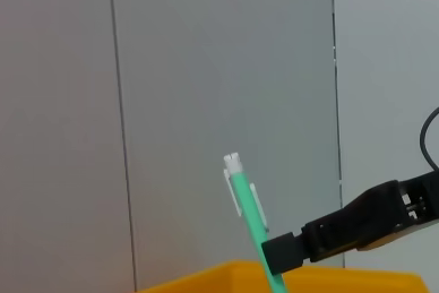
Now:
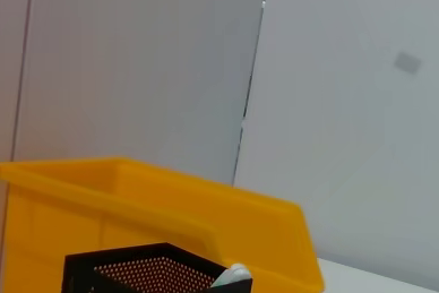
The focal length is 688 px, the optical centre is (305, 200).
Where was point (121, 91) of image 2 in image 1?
[221, 197]
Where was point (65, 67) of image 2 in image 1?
[166, 189]
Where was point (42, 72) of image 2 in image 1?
[147, 200]
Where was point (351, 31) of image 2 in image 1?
[428, 82]
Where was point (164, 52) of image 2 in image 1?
[253, 150]
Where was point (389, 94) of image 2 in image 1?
out of view
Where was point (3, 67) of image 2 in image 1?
[112, 205]
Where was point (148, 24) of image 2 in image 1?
[233, 128]
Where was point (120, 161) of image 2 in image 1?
[233, 265]
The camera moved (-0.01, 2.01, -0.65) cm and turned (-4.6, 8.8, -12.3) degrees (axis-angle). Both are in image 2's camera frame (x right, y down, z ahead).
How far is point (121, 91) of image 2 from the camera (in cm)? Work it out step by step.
Same point in image 1: (221, 197)
Lens distortion: small
Corrected for the turn = (221, 197) rotated by (4.6, -8.8, 12.3) degrees = (120, 111)
Shift in y = 111 - 91 = 20 px
Pixels from centre = 111 - 200 = -89 px
Depth = (focal length · move down - pixels from centre · move ahead) / shift = (688 · 2.01 - (-89) · (-0.65)) / 20 = (1382.88 - 57.85) / 20 = 1325.03 / 20 = 66.3 cm
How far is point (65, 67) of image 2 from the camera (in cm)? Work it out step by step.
Same point in image 1: (166, 189)
Lens distortion: small
Corrected for the turn = (166, 189) rotated by (4.6, -8.8, 12.3) degrees = (63, 90)
Shift in y = 90 - 67 = 23 px
Pixels from centre = 90 - 200 = -110 px
Depth = (focal length · move down - pixels from centre · move ahead) / shift = (688 · 2.01 - (-110) · (-0.65)) / 23 = (1382.88 - 71.5) / 23 = 1311.38 / 23 = 57.0 cm
